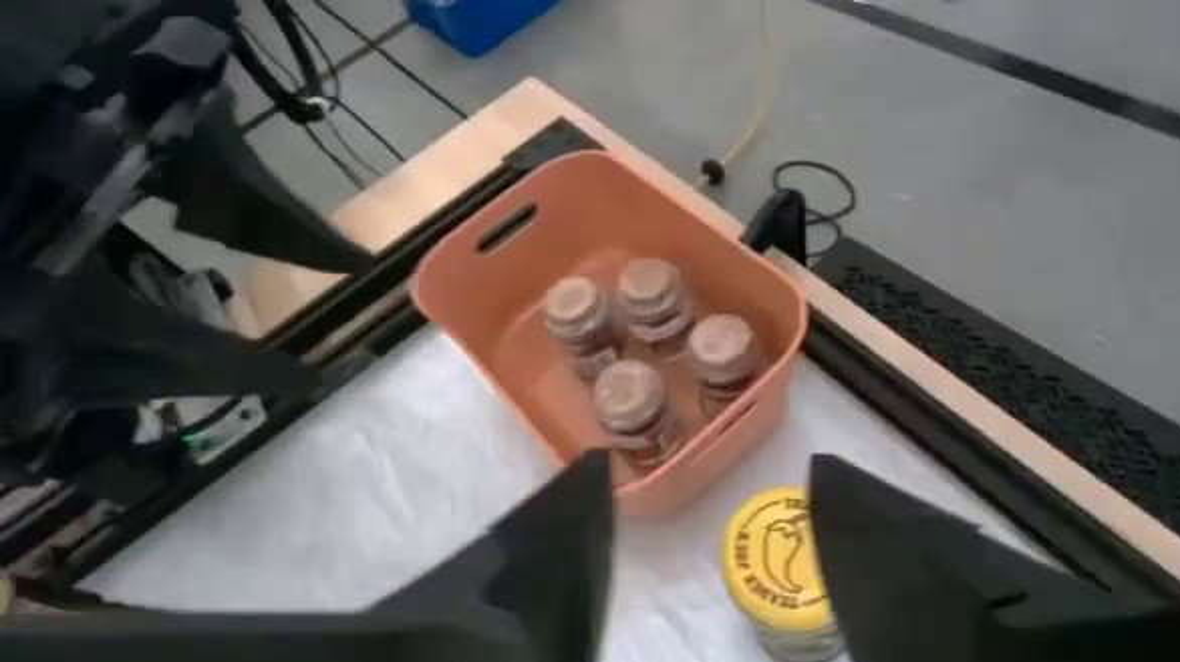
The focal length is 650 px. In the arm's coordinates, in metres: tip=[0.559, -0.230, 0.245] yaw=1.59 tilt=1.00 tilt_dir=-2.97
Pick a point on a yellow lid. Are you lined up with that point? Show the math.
Yellow lid: at (772, 570)
Where the gripper would land if lowered straight down: (781, 644)
Offset right in the image ≈ 0.000 m
Offset up in the image ≈ 0.022 m
Image right, in the arm's axes = (cos(yaw), sin(yaw)) = (cos(1.59), sin(1.59)) = (-0.019, 1.000)
Image up, in the arm's axes = (-sin(yaw), cos(yaw)) = (-1.000, -0.019)
Move = offset right · image right + offset up · image up = 0.000 · (-0.019, 1.000) + 0.022 · (-1.000, -0.019) = (-0.022, 0.000) m
Goal = tip + move = (0.559, -0.230) + (-0.022, 0.000) = (0.537, -0.230) m
Distance to move = √((-0.022)² + 0.000²) = 0.022 m
Lined up (within 0.02 m)? 0.022 ≥ 0.02, so no
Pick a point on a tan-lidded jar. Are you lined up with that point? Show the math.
Tan-lidded jar: at (629, 393)
Where the gripper would land if lowered straight down: (781, 644)
Offset right in the image ≈ -0.064 m
Offset up in the image ≈ 0.129 m
Image right, in the arm's axes = (cos(yaw), sin(yaw)) = (cos(1.59), sin(1.59)) = (-0.019, 1.000)
Image up, in the arm's axes = (-sin(yaw), cos(yaw)) = (-1.000, -0.019)
Move = offset right · image right + offset up · image up = -0.064 · (-0.019, 1.000) + 0.129 · (-1.000, -0.019) = (-0.128, -0.066) m
Goal = tip + move = (0.559, -0.230) + (-0.128, -0.066) = (0.431, -0.296) m
Distance to move = √((-0.128)² + (-0.066)²) = 0.144 m
Lined up (within 0.02 m)? 0.144 ≥ 0.02, so no
